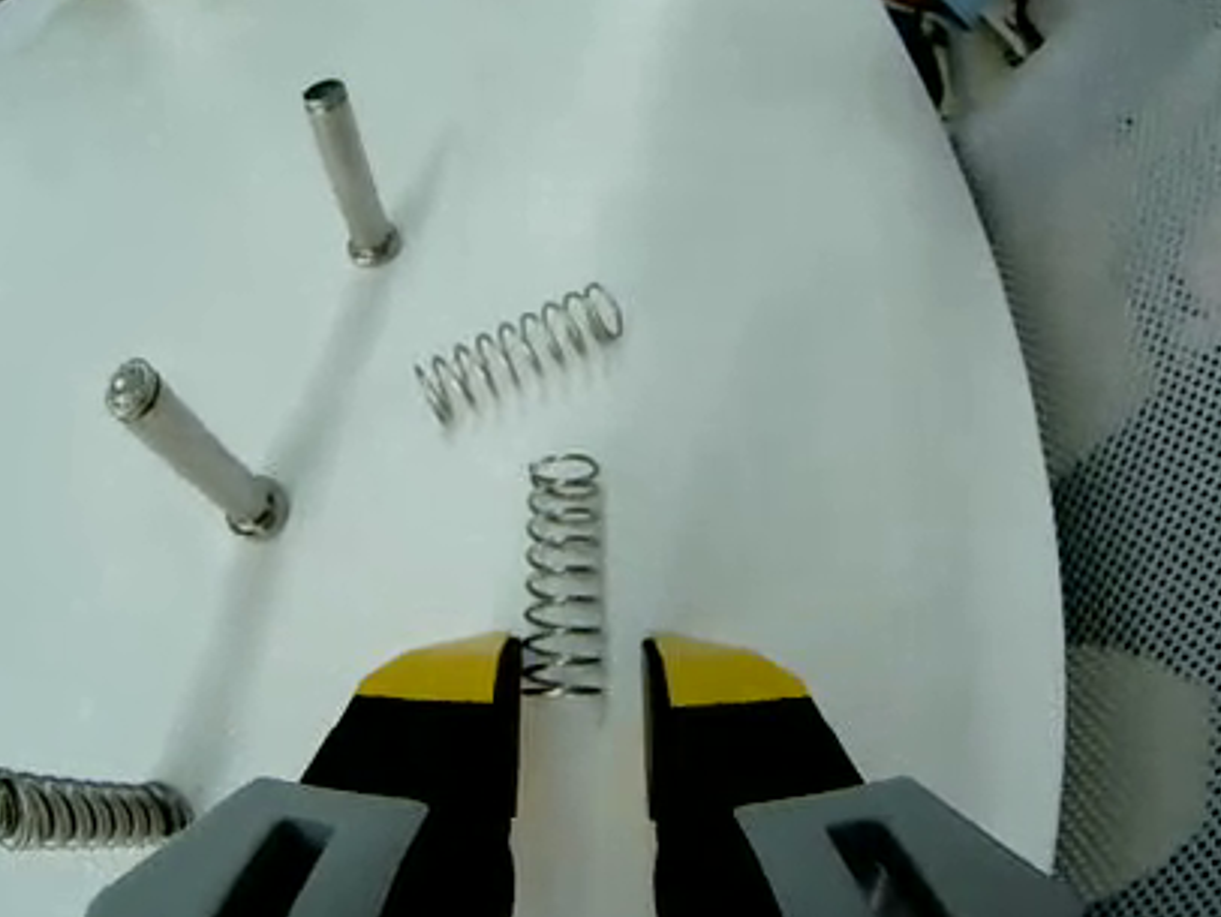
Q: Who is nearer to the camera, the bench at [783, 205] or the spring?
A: The spring is closer to the camera.
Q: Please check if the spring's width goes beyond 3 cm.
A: no
